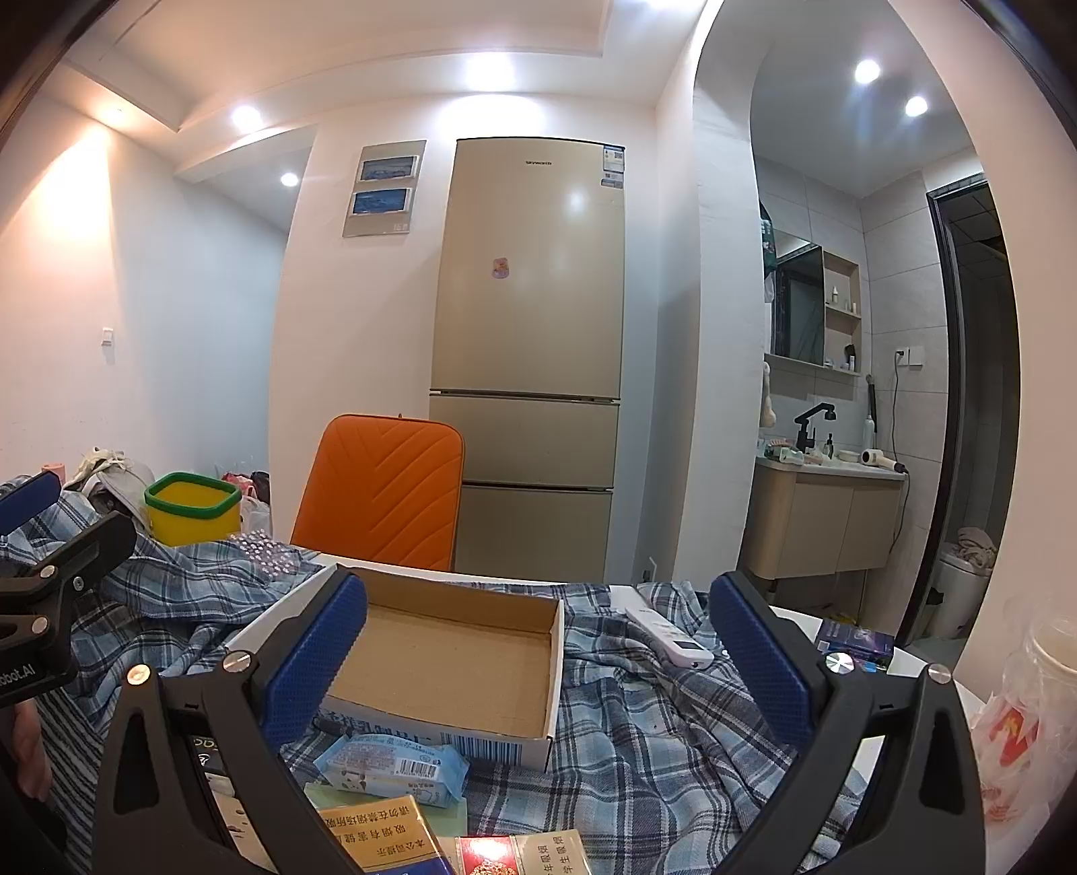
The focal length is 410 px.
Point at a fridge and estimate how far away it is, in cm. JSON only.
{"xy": [529, 317], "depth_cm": 107.3}
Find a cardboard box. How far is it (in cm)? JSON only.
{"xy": [446, 663], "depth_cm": 31.5}
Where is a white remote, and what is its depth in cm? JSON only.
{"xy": [682, 651], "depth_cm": 29.7}
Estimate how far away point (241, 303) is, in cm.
248.7
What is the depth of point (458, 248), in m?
1.043
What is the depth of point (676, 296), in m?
1.348
